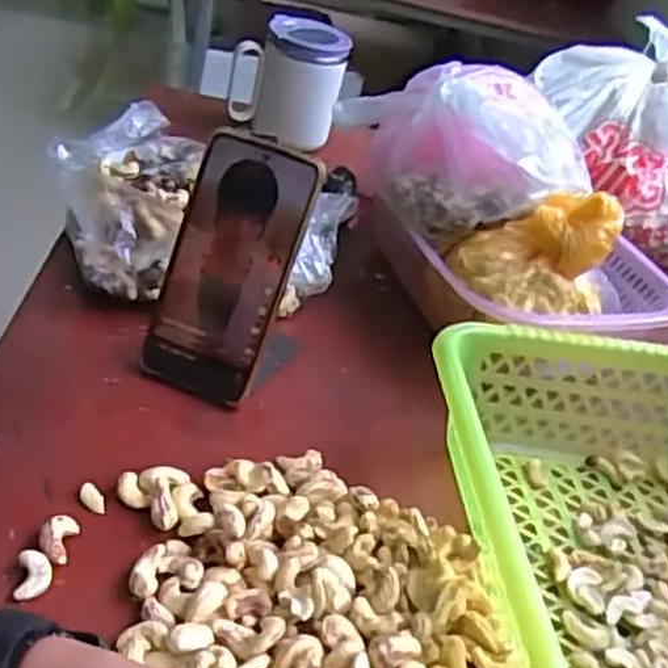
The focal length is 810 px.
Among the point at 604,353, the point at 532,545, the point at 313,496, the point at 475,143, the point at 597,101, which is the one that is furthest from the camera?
the point at 597,101

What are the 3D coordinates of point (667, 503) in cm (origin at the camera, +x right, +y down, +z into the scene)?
(22.2, 11.4, 56.4)

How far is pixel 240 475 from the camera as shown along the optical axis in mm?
462

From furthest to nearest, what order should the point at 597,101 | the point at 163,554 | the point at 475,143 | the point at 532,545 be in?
the point at 597,101 > the point at 475,143 > the point at 532,545 > the point at 163,554

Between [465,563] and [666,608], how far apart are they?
119mm

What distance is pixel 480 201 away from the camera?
2.097 feet

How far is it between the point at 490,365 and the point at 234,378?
171 mm

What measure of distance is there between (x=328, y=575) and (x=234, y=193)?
24.7 cm

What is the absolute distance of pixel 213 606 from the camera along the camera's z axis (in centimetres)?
38.6

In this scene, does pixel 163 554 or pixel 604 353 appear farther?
pixel 604 353

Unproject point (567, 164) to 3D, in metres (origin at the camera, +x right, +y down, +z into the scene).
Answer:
(0.178, -0.130, 0.647)

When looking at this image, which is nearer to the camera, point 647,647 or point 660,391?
point 647,647

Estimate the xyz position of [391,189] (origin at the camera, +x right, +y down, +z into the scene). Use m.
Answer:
(0.046, -0.119, 0.681)

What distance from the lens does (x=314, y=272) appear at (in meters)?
0.581

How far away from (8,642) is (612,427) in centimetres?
44.3

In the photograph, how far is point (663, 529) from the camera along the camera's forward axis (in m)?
0.527

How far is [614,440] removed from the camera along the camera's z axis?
1.924 feet

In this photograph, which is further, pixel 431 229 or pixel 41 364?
pixel 431 229

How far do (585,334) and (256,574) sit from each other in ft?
0.957

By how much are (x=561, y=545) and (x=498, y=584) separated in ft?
0.273

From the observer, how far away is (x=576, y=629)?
0.455 metres

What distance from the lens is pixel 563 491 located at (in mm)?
547

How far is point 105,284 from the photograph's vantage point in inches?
23.09
